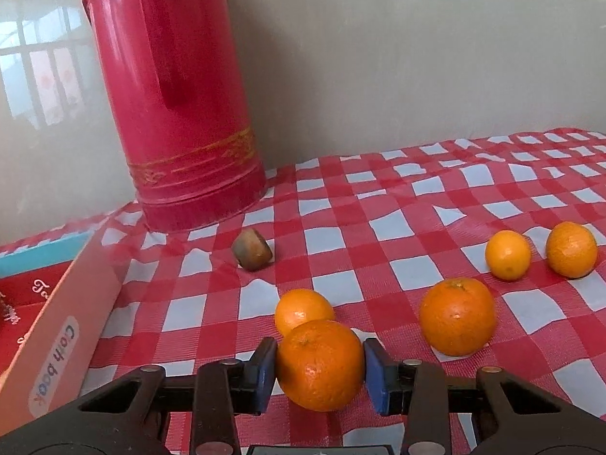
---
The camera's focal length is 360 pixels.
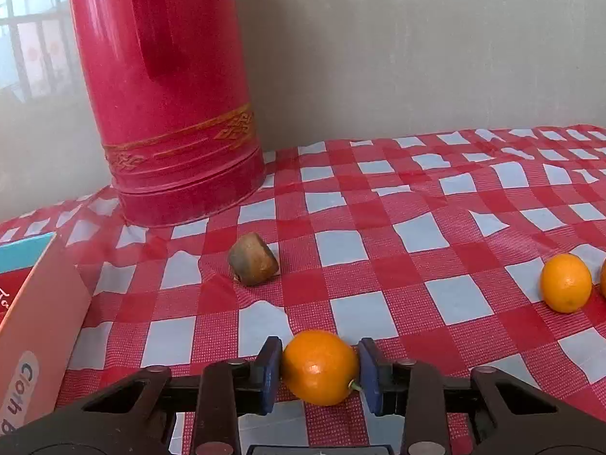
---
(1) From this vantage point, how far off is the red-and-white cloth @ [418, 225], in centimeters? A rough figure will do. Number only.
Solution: 25
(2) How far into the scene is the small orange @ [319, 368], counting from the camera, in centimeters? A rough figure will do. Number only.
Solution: 13
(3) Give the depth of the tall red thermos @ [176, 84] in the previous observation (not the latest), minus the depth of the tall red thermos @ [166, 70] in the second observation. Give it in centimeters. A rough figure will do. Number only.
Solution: 5
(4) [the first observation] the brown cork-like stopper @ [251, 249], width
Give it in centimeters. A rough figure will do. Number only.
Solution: 3
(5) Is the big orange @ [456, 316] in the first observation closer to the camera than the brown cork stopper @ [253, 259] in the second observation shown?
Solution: Yes.
